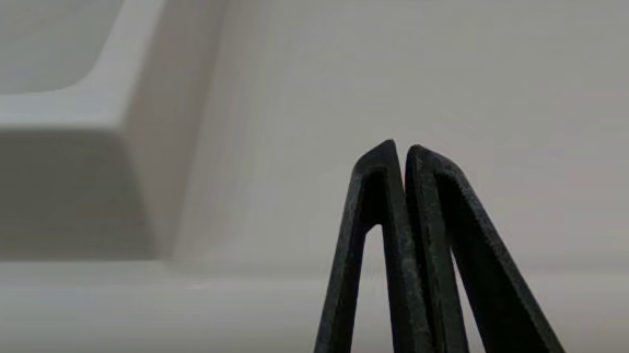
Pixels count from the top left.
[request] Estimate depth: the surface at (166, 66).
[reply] Roughly 23.8 cm.
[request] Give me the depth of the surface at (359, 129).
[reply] About 27.6 cm from the camera.
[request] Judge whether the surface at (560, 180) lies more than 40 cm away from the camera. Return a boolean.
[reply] false
